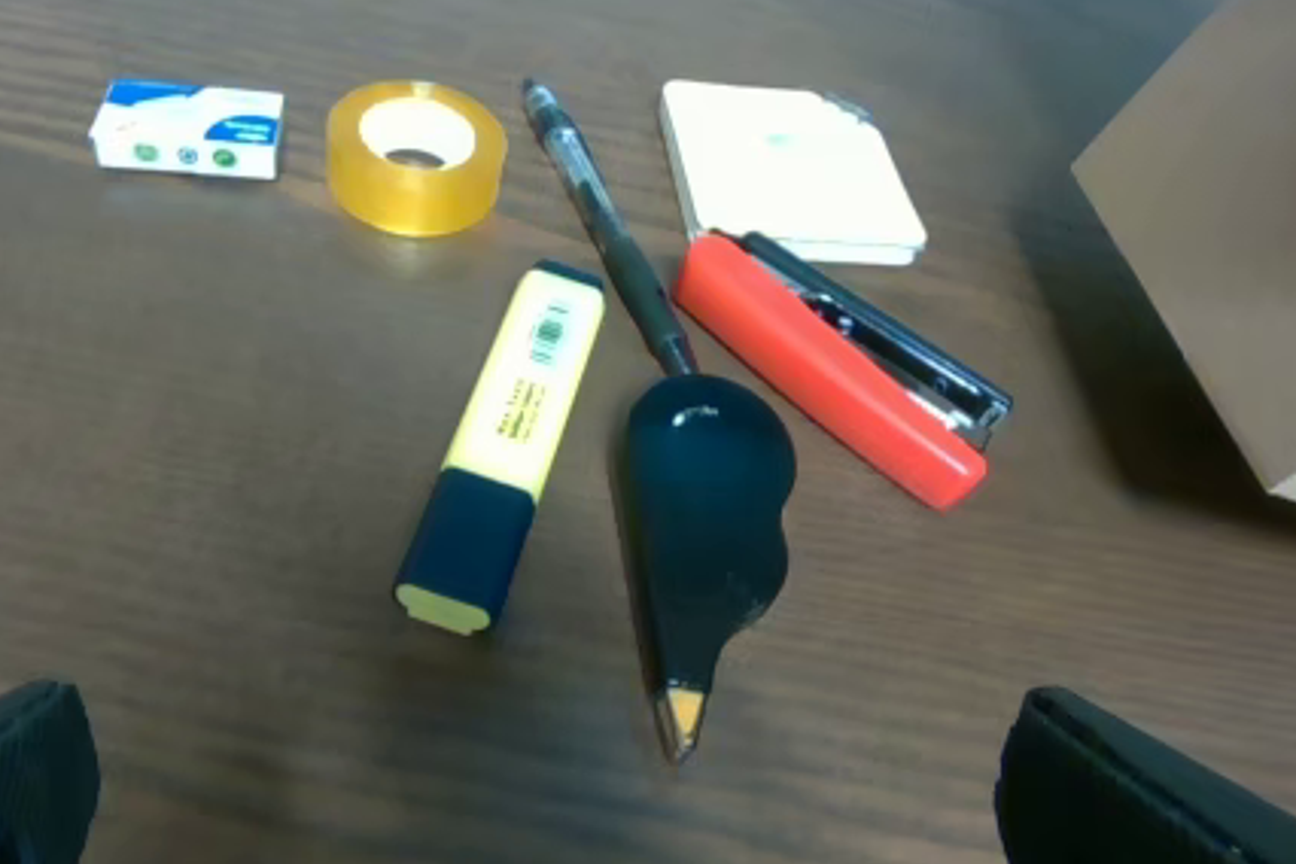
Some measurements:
<question>What is the longest dimension of the white eraser? Round it. Reply in plain English.</question>
<answer>Somewhere around 0.05 meters.</answer>
<question>Estimate the distance between the camera and the glossy amber tape roll. Round it. Reply in plain English.</question>
<answer>0.31 meters or so.</answer>
<question>Does the white eraser fit in 0.054 meters of space side to side?</question>
<answer>Yes</answer>
<question>Is the yellow highlighter or the white eraser the nearer one? Reply in plain English.</question>
<answer>Closer: the yellow highlighter</answer>
<question>In terms of distance to the camera, which is greater: the thin black pen or the red-and-black stapler? Reply in plain English.</question>
<answer>That's the thin black pen.</answer>
